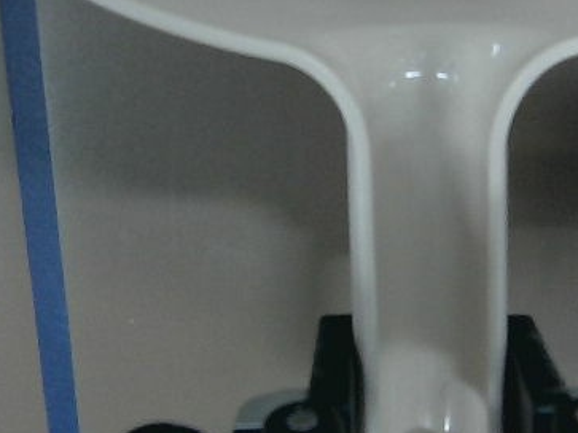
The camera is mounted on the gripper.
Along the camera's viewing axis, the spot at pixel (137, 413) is 24 cm out.
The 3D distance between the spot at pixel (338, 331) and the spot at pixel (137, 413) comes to 12 cm.
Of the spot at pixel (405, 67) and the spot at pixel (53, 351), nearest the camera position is the spot at pixel (405, 67).
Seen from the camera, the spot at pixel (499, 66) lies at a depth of 14 cm.
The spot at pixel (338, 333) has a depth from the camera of 15 cm.
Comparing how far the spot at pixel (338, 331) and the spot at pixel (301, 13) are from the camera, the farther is the spot at pixel (301, 13).
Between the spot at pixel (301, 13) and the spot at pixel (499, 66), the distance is 5 cm.
